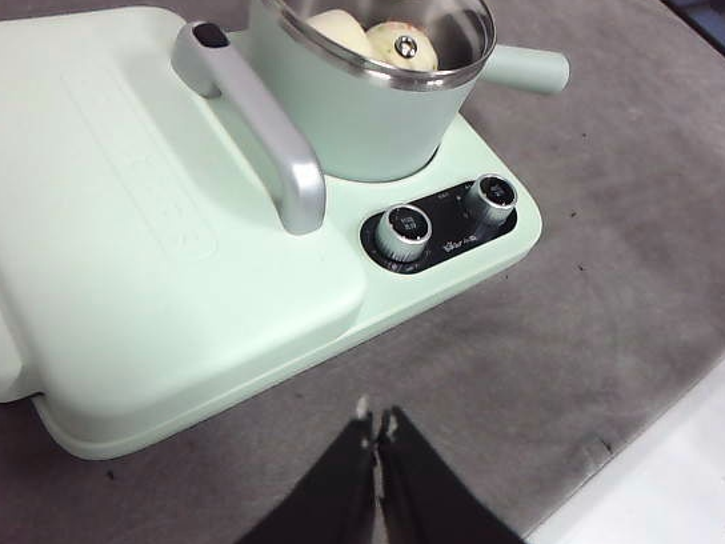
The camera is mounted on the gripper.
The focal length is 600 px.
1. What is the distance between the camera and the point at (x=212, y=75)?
Approximately 335 millimeters.
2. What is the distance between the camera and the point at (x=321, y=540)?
Approximately 76 millimeters.
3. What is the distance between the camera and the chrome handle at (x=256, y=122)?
Approximately 321 millimeters.
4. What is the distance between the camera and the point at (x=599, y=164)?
Approximately 613 millimeters.
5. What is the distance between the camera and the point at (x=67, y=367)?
Approximately 260 millimeters.
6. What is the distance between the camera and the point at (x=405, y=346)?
Approximately 418 millimeters.
